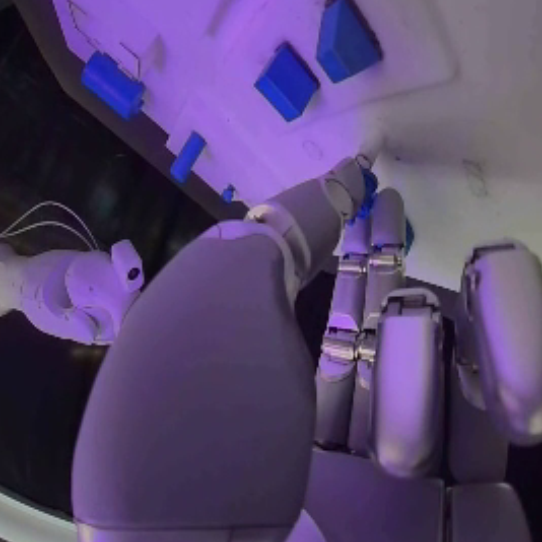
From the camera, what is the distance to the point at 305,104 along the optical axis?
0.108 metres

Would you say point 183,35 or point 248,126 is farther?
point 248,126

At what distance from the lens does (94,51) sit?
0.726 ft

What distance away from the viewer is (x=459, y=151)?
0.309ft

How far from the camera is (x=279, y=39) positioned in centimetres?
10.0

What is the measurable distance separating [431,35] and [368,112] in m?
0.049

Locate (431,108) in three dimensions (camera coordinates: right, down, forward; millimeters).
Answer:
(61, -52, 89)

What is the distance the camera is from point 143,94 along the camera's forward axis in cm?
24.8

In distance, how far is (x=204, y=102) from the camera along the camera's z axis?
20.0cm

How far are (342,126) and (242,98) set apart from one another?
0.072m

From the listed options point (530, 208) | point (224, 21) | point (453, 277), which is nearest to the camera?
point (530, 208)

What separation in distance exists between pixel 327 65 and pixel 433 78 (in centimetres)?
3.6

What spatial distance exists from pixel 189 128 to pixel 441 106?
0.227m

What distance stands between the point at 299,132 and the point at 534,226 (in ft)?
0.448

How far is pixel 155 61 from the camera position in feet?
0.605

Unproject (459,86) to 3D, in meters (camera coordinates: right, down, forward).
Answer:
(0.064, -0.053, 0.074)

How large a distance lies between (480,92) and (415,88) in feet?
0.077

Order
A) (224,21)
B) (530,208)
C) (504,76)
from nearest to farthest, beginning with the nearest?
(504,76), (530,208), (224,21)

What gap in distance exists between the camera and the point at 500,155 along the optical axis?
0.080 metres

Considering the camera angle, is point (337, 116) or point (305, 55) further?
point (337, 116)

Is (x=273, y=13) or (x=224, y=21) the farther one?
(x=224, y=21)

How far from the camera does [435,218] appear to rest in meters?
0.139

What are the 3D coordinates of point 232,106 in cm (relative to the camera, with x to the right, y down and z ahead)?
(-2.9, -9.4, 18.4)
